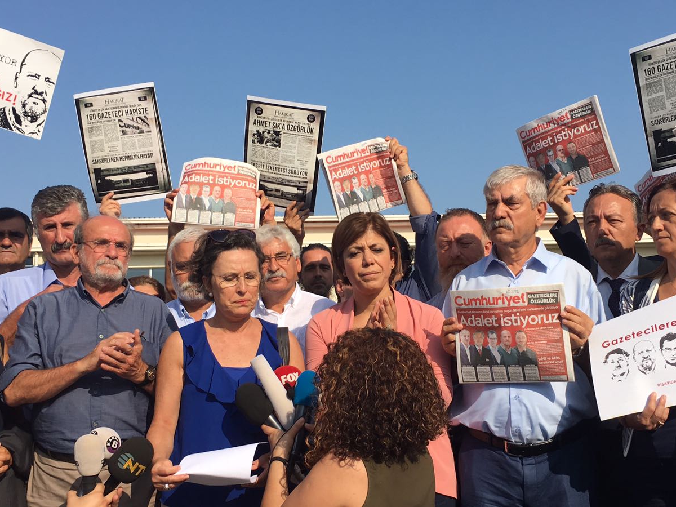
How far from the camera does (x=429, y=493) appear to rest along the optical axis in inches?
140

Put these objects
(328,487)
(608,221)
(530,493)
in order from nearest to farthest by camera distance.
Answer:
1. (328,487)
2. (530,493)
3. (608,221)

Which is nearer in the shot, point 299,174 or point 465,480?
point 465,480

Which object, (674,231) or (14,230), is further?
(14,230)

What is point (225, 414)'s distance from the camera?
14.2 feet

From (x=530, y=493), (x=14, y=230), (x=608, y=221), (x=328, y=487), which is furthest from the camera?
(x=14, y=230)

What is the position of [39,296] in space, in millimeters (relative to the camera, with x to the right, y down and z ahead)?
(-1858, 268, 4948)

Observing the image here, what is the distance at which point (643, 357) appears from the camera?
419 centimetres

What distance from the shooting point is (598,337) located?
431cm

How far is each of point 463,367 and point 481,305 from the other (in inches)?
14.3

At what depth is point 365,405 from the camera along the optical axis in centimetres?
341

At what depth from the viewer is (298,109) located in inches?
269

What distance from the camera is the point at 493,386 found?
4.47 m

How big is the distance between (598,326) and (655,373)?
38cm

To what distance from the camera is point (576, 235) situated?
5.70m

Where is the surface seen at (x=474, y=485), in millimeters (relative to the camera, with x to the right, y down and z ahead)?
(761, 1299, 4416)

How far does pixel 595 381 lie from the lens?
4259 millimetres

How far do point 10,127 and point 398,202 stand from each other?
3200 mm

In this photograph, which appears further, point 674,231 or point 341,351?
point 674,231

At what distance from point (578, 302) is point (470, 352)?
737 mm

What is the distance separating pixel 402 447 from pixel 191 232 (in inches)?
125

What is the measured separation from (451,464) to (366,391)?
118 cm

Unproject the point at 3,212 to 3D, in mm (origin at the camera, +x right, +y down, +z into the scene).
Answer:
(-3040, -371, 7229)
